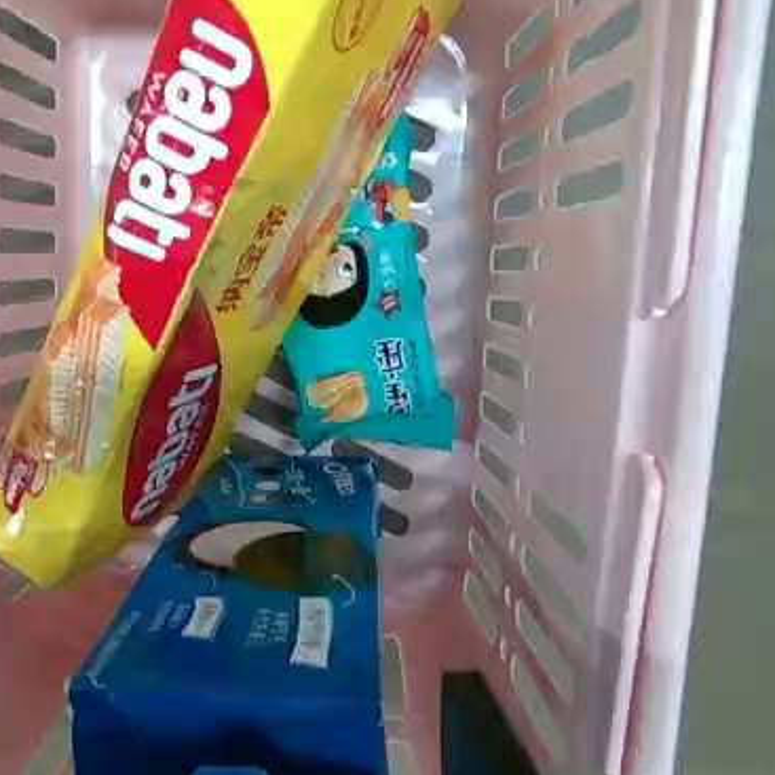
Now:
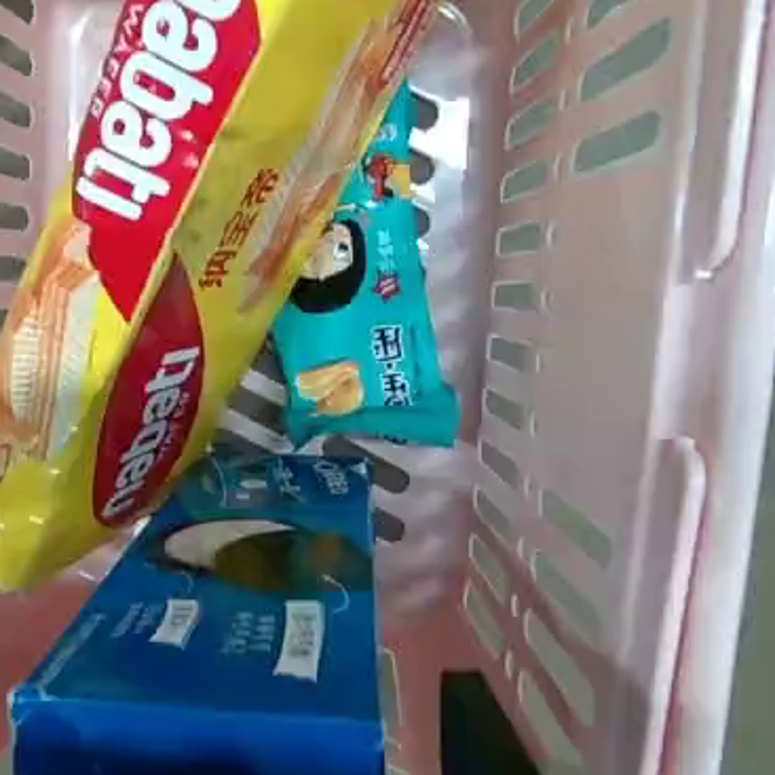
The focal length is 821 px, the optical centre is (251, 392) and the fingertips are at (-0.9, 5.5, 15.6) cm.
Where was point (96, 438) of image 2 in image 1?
[126, 449]
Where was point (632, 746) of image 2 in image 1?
[603, 719]
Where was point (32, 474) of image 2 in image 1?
[69, 484]
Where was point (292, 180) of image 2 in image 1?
[299, 214]
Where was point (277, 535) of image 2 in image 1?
[290, 535]
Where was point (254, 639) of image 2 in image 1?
[272, 632]
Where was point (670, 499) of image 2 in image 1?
[633, 509]
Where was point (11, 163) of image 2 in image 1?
[39, 192]
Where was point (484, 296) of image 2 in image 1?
[480, 308]
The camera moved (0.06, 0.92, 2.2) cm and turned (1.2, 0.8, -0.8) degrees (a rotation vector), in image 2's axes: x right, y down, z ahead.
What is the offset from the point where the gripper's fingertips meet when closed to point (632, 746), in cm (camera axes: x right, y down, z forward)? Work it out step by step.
In image 1: (603, 719)
Lens distortion: small
With the camera's turn undone = (603, 719) rotated by (-1.2, -0.8, 0.8) degrees = (588, 742)
Disparity in x = 588 − 632 = -44 px
Pixels from centre = 588 − 251 = 337 px
Depth = (focal length × move right − pixels from centre × move ahead) / disparity = (821 × 0.06 − 337 × 2.2) / (-44) = (49.26 − 741.4) / (-44) = -692.14 / (-44) = 15.7 cm
Right of the camera ≈ 7.4 cm
Down from the camera ≈ 6.9 cm
Offset = (right, down, depth) − fingertips = (7.4, 6.9, 15.7) − (-0.9, 5.5, 15.6) = (8.3, 1.4, 0.1) cm
If I closed now, would that point be between the fingertips? no
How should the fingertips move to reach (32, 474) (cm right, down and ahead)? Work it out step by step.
In image 1: (69, 484)
Lens distortion: small
With the camera's turn undone = (69, 484) rotated by (-1.2, -0.8, 0.8) degrees = (55, 499)
Disparity in y = 499 − 474 = 25 px
Pixels from centre = 499 − 392 = 107 px
Depth = (focal length × move down − pixels from centre × move ahead) / disparity = (821 × 0.92 − 107 × 2.2) / 25 = (755.32 − 235.4) / 25 = 519.92 / 25 = 20.8 cm
Right of the camera = (x − centre x) × depth / focal length = (32 − 251) × 20.8 / 821 = -5.5 cm
Down from the camera = (y − centre y) × depth / focal length = (474 − 392) × 20.8 / 821 = 2.1 cm
Offset = (right, down, depth) − fingertips = (-5.5, 2.1, 20.8) − (-0.9, 5.5, 15.6) = (-4.6, -3.4, 5.2) cm
If I closed now, would that point be between the fingertips? no
